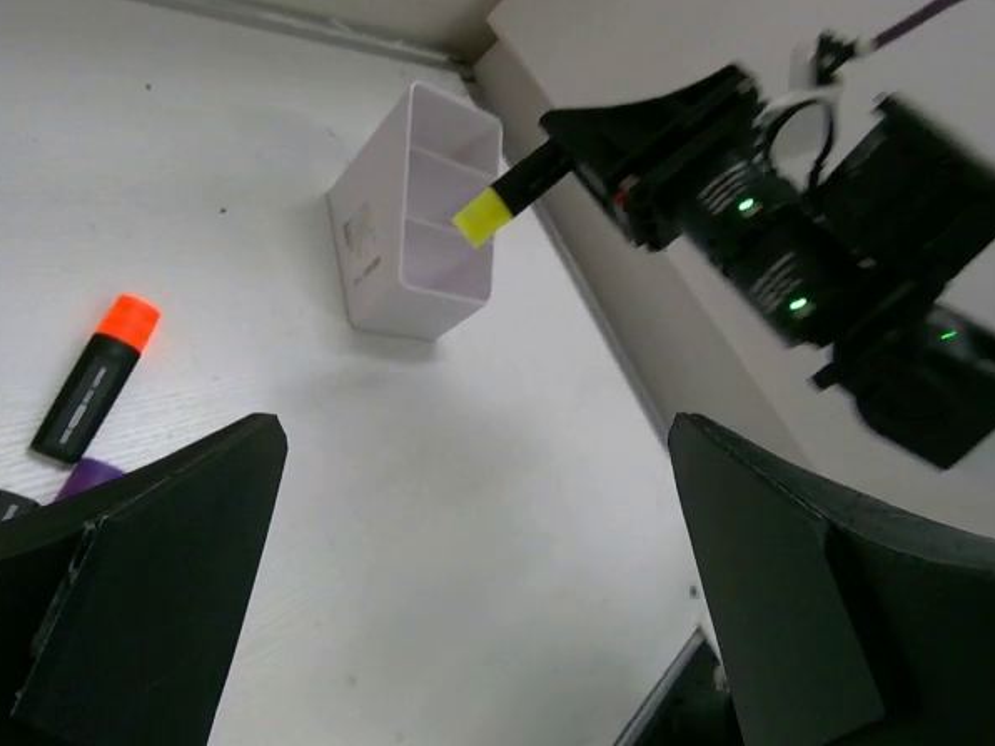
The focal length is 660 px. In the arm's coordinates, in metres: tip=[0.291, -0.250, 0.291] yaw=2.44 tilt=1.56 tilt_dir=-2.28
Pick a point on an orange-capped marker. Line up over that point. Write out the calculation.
Orange-capped marker: at (104, 366)
Going straight down, the gripper lands at: (116, 660)
Error right in the picture: about -0.061 m
Error up in the picture: about 0.141 m
Picture right, in the arm's axes = (cos(yaw), sin(yaw)) = (cos(2.44), sin(2.44)) = (-0.764, 0.645)
Picture up, in the arm's axes = (-sin(yaw), cos(yaw)) = (-0.645, -0.764)
Move = error right * picture right + error up * picture up = -0.061 * (-0.764, 0.645) + 0.141 * (-0.645, -0.764) = (-0.044, -0.147) m
New position = tip + move = (0.291, -0.250) + (-0.044, -0.147) = (0.247, -0.397) m
Length of the move = sqrt((-0.044)^2 + (-0.147)^2) = 0.153 m
Already lined up (within 0.02 m)? 0.153 >= 0.02, so no
